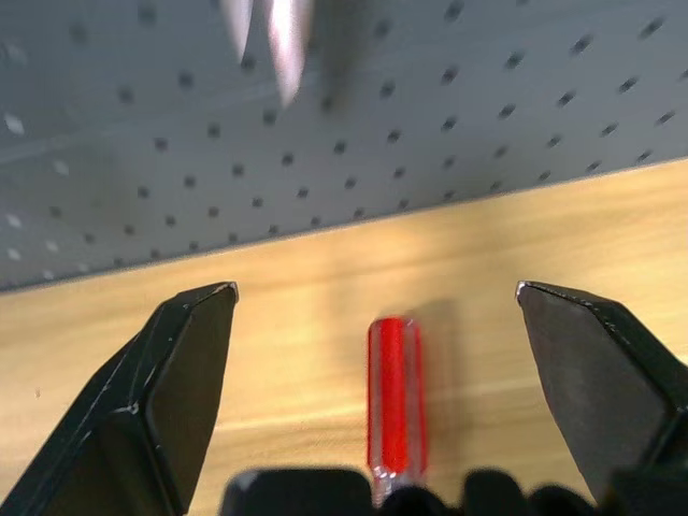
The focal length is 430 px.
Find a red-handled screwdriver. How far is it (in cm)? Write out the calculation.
Pixel: (396, 393)
Edge pixels: (368, 410), (425, 407)
Span in pixels = √((425 − 368)² + (410 − 407)²) = 57 px
True span ≈ 2.4 cm
Distance from the camera = focal length × true span ÷ span in pixels = 430 × 2.4 ÷ 57 = 18.1 cm
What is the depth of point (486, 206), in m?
0.219
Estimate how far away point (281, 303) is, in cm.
22.1
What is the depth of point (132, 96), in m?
0.153
